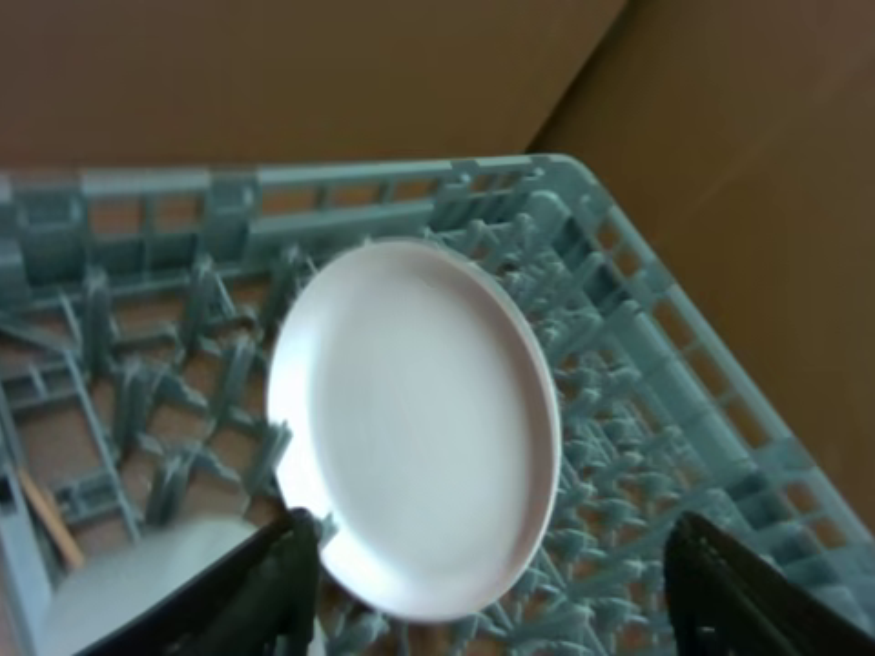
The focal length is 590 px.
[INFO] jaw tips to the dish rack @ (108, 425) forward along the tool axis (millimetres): 211
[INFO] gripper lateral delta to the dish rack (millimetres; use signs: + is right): -222
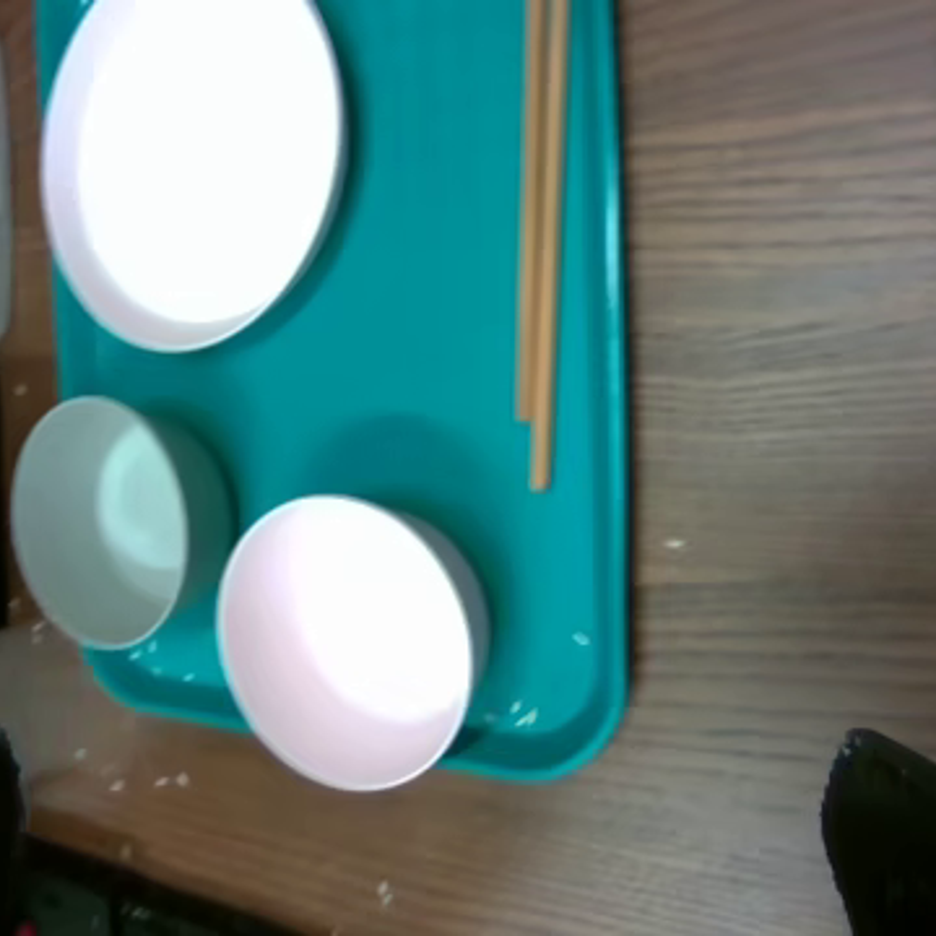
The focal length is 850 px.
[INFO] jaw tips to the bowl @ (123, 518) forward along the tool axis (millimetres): 327
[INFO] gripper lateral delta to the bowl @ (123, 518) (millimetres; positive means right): -161
